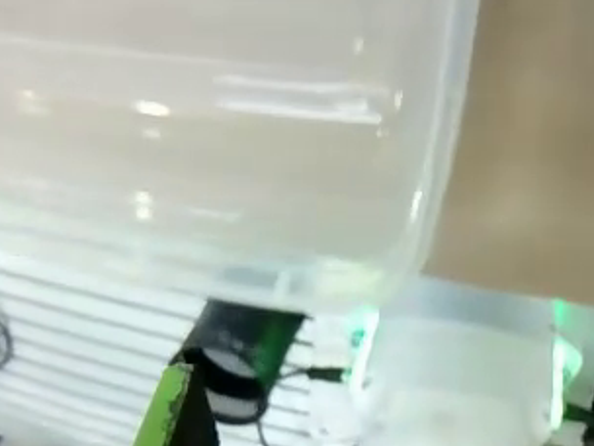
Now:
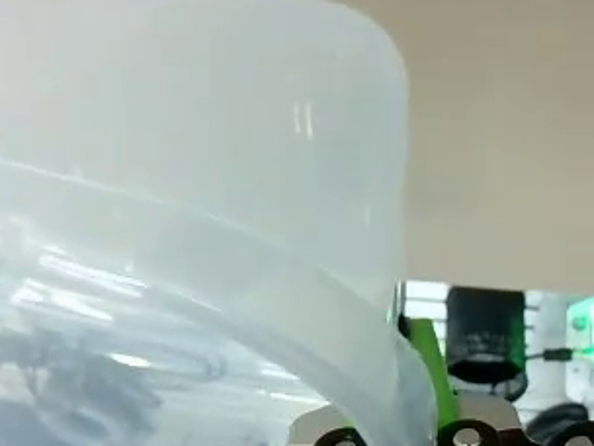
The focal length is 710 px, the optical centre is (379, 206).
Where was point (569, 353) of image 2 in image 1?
[338, 372]
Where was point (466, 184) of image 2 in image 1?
[88, 62]
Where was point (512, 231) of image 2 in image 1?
[150, 134]
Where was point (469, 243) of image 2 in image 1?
[108, 149]
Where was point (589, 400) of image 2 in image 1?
[344, 430]
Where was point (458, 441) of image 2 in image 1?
on the gripper
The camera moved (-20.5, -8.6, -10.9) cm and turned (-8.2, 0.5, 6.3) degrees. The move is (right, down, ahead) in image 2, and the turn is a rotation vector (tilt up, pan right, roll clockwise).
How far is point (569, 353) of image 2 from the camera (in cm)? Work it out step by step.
Match in image 1: (338, 372)
Lens distortion: too large to triangulate
Depth ≈ 65.0 cm
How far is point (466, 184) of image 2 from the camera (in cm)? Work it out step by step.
Match in image 1: (88, 62)
Lens distortion: too large to triangulate
Depth ≈ 41.6 cm
